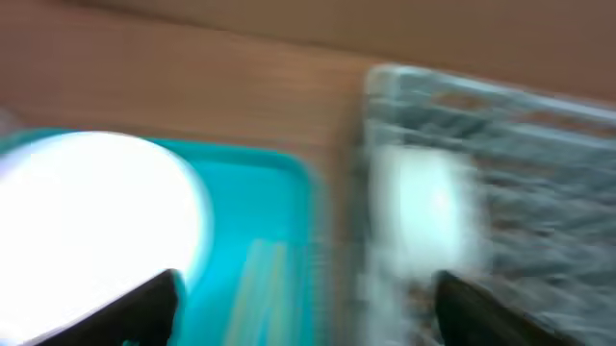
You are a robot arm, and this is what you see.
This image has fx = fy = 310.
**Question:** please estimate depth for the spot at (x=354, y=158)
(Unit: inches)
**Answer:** 12.7 in

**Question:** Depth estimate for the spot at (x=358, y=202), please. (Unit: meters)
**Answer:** 0.290 m

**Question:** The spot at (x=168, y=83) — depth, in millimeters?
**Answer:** 375 mm

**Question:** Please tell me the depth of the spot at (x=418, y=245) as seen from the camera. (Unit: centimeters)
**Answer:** 21.3 cm

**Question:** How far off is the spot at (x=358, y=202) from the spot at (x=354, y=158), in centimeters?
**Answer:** 5.4 cm

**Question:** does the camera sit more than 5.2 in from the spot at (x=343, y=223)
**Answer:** yes

